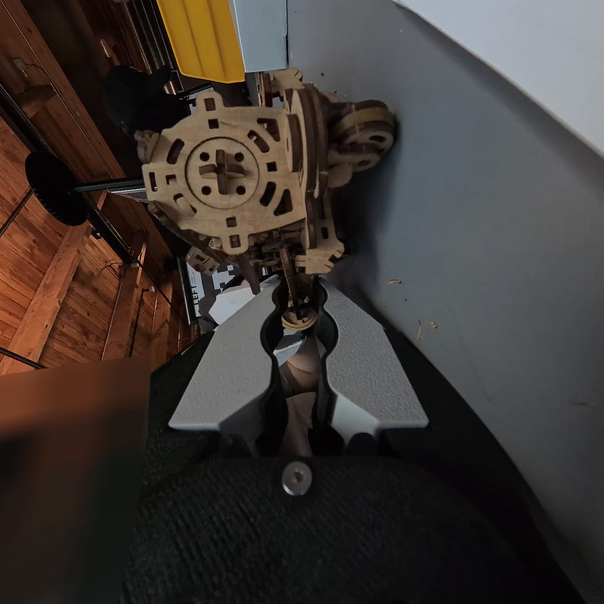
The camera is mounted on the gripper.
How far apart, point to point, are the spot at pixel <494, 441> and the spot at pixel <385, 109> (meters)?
0.091 m
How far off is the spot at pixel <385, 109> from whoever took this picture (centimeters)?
7.1 cm
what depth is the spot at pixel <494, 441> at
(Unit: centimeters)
6.1 cm
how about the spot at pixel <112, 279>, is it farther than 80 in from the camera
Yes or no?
Yes
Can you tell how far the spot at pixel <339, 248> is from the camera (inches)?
3.7 in
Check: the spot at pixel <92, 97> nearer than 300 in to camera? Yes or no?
Yes
